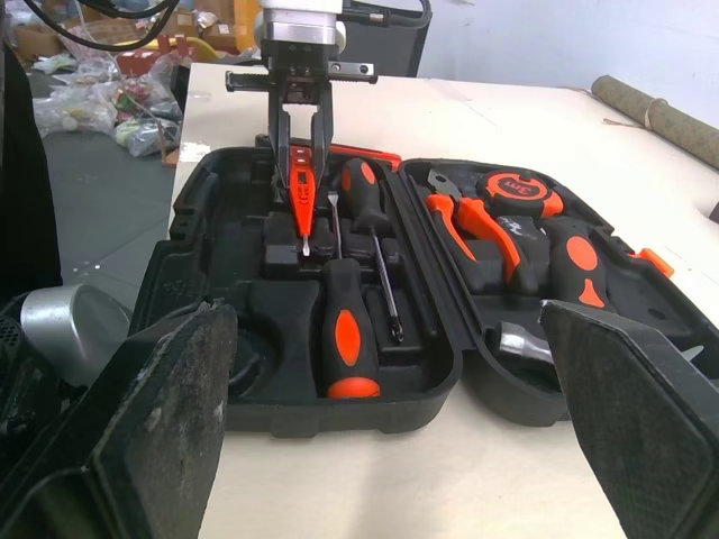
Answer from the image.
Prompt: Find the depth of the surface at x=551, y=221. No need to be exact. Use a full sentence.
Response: The surface at x=551, y=221 is at a depth of 31 cm.

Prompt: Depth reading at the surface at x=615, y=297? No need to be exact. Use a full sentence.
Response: The z-distance from the camera to the surface at x=615, y=297 is 25 cm.

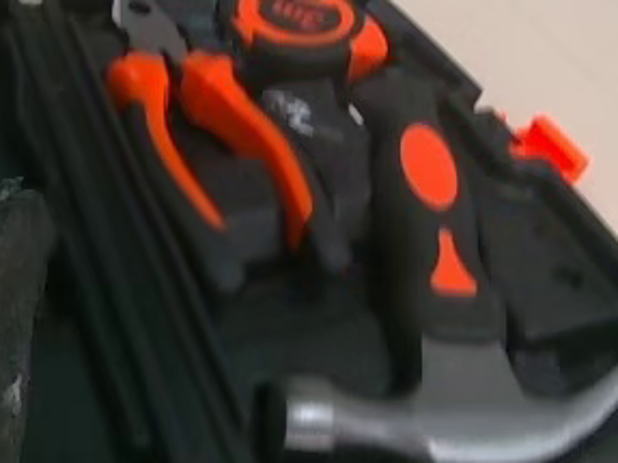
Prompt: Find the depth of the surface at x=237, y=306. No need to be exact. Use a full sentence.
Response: The surface at x=237, y=306 is at a depth of 23 cm.

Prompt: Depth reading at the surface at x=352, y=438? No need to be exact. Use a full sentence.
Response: The z-distance from the camera to the surface at x=352, y=438 is 20 cm.

